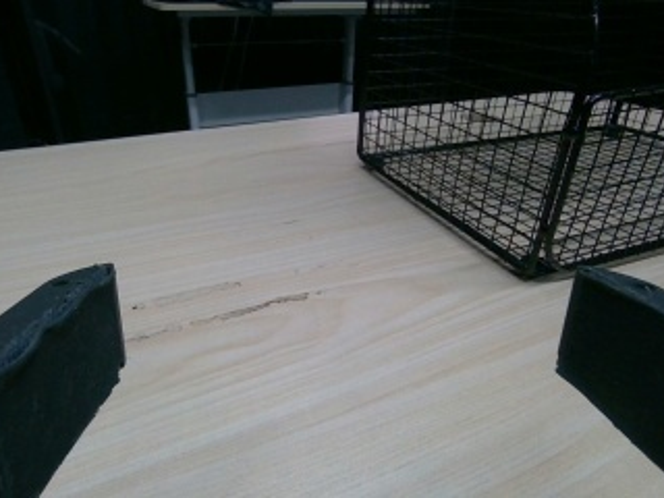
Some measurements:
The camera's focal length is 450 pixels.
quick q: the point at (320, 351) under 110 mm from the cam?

No

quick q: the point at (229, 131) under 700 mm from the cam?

Yes

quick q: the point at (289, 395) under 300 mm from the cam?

Yes

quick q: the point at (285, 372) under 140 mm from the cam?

No

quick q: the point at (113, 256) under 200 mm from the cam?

No

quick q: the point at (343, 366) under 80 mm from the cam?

No

